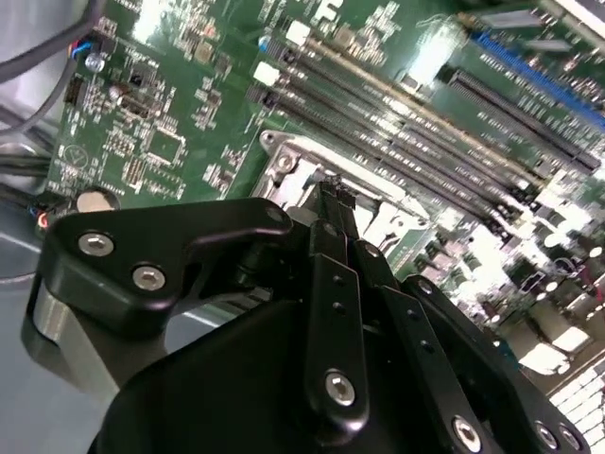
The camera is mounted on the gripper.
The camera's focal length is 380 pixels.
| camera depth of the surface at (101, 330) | 7 cm. |
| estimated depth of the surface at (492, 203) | 20 cm. |
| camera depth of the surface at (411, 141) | 18 cm. |
